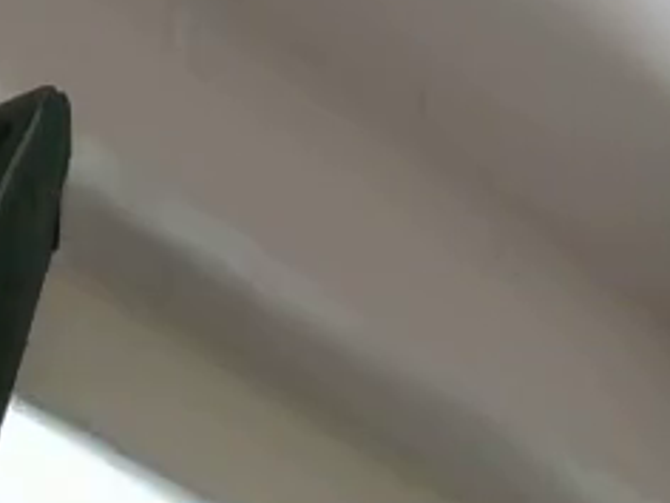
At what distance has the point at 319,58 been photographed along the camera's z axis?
0.265m

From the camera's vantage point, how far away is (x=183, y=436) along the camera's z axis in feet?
0.468

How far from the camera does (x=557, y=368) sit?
0.714 ft

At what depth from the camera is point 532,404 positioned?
0.194m

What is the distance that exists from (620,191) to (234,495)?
0.608ft

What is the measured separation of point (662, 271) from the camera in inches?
11.63

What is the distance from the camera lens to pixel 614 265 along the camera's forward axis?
295 mm

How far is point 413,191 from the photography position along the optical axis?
0.251 metres

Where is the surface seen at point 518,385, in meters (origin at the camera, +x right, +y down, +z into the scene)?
(0.038, 0.027, 0.197)

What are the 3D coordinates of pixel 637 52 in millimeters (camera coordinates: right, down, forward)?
(88, -58, 264)

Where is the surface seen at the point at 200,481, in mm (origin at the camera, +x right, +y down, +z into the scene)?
(-19, 33, 138)

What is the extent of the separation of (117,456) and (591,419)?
4.55 inches

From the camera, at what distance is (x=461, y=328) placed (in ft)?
0.662

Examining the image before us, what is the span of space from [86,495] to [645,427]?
0.459 feet

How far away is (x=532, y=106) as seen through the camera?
0.273m
